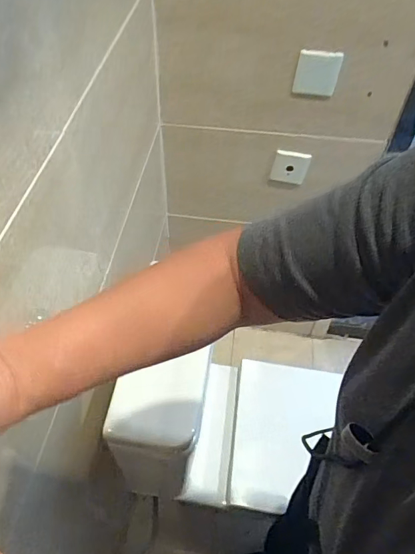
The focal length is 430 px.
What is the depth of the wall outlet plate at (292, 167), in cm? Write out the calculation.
Edge pixels: (272, 164), (307, 170)
Physical span ≈ 8.9 cm
Span in pixels = √((307 − 272)² + (170 − 164)²) = 36 px
Depth = focal length × physical span ÷ span in pixels = 430 × 8.9 ÷ 36 = 106.3 cm
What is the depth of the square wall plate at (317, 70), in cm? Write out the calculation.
Edge pixels: (322, 50), (312, 96)
Physical span ≈ 9.6 cm
Span in pixels = √((322 − 312)² + (96 − 50)²) = 47 px
Depth = focal length × physical span ÷ span in pixels = 430 × 9.6 ÷ 47 = 87.8 cm
